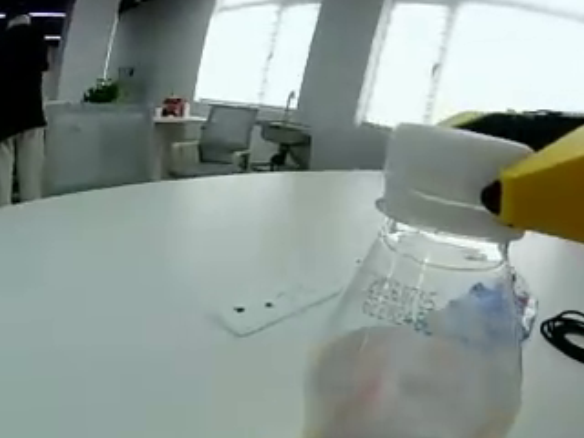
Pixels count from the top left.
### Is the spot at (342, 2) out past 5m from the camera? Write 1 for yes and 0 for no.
0

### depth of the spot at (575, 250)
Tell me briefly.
About 0.87m.

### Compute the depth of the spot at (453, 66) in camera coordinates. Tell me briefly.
Estimated at 2.43m.

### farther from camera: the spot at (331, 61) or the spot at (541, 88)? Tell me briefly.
The spot at (331, 61), it's more distant.

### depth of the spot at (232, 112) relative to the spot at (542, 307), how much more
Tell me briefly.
The spot at (232, 112) is farther by 2.62m.

